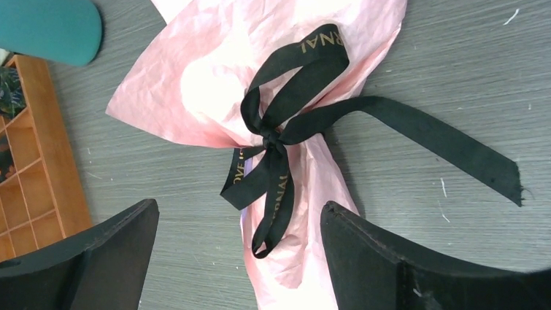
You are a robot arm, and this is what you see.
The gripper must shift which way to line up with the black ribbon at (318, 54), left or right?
right
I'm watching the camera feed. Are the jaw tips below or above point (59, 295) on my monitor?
above
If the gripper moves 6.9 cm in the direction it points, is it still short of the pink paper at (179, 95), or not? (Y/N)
Y
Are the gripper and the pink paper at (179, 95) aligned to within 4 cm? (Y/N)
N
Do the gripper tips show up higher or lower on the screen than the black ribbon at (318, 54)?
lower
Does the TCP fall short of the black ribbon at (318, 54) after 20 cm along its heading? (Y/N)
N
